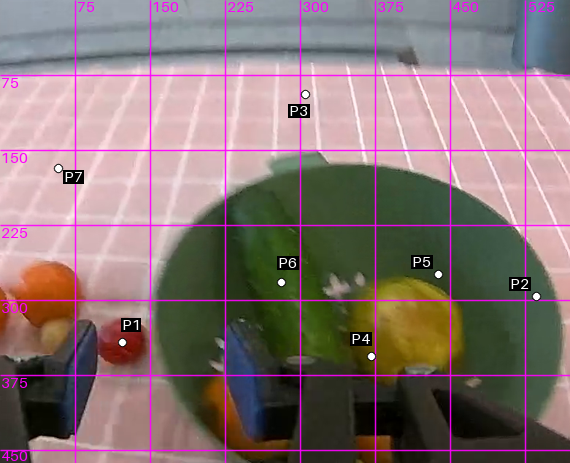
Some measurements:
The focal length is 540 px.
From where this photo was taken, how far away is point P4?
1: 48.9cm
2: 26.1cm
2
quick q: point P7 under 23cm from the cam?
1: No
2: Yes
1
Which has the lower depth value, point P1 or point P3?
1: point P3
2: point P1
2
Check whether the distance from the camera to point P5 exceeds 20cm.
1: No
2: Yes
2
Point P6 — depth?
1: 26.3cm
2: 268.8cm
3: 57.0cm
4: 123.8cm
1
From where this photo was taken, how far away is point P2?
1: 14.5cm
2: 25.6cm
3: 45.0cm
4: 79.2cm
2
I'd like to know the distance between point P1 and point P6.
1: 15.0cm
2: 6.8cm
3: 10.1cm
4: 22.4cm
3
